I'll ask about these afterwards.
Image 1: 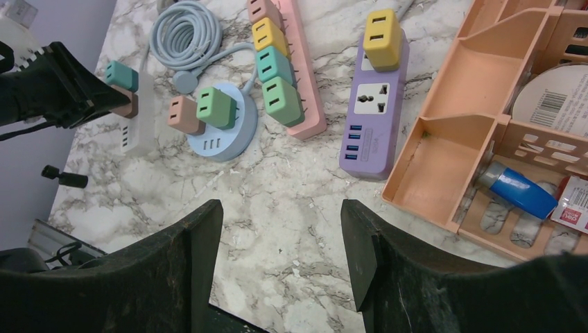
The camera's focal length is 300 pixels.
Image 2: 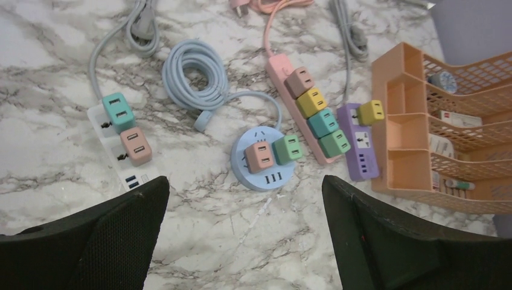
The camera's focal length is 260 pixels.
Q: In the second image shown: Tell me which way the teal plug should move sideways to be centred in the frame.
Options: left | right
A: right
